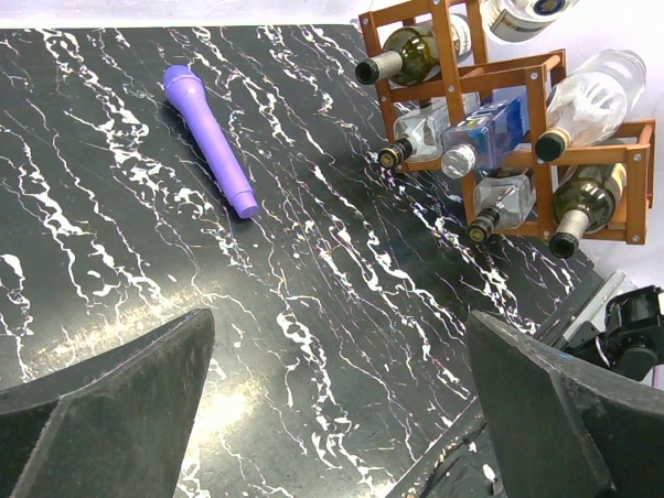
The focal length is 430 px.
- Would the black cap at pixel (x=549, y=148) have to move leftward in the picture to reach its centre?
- Yes.
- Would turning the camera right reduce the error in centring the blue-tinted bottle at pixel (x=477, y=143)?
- Yes.
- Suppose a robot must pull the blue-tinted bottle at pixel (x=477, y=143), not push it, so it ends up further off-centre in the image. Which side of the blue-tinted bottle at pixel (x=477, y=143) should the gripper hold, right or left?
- Right.
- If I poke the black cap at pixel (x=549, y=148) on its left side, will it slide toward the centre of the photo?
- No.
